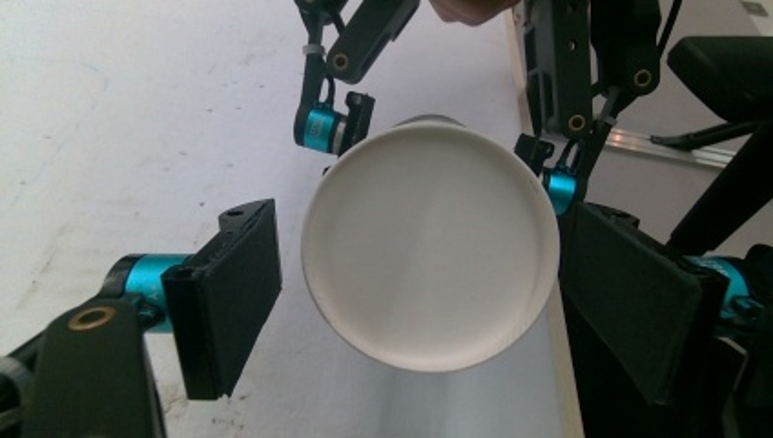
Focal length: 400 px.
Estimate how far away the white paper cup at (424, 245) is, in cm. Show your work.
True span: about 5.2 cm
Edge pixels: (318, 192), (541, 304)
Span in the image = sqrt((541 - 318)^2 + (304 - 192)^2) = 250 px
Distance = focal length * true span / span in the image = 400 * 5.2 / 250 = 8.3 cm
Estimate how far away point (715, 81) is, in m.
0.268
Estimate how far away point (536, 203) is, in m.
0.081
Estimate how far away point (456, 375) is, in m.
0.187
